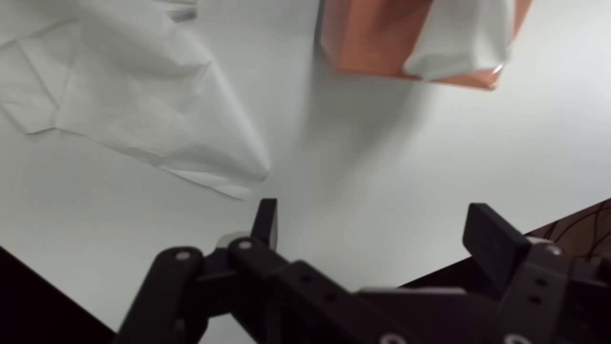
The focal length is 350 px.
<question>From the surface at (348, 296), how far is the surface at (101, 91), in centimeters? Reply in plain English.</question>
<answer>roughly 34.2 centimeters</answer>
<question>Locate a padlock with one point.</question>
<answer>I don't see any padlock in this image.</answer>
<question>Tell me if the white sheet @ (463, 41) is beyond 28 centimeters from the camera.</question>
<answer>no</answer>
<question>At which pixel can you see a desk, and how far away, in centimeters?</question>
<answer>(477, 153), 42.0 centimeters</answer>
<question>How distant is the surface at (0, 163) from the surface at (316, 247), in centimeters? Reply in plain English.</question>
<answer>Somewhere around 36.2 centimeters.</answer>
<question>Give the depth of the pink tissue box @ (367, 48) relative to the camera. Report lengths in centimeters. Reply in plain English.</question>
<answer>Somewhere near 22.1 centimeters.</answer>
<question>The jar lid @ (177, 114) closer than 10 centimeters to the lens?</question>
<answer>I don't see any jar lid in this image.</answer>
